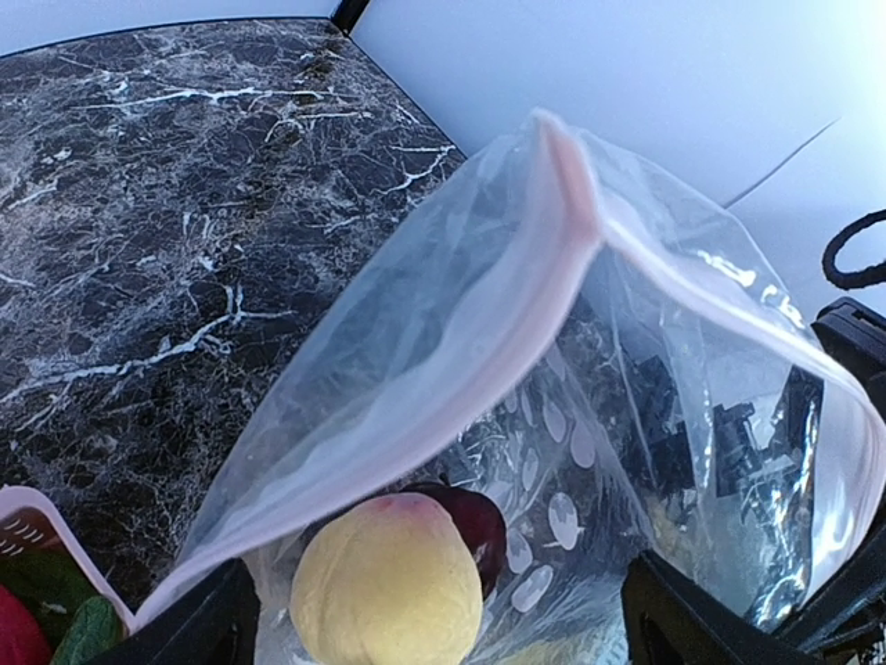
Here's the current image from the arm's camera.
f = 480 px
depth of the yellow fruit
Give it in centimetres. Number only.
15.9
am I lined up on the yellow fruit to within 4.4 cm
no
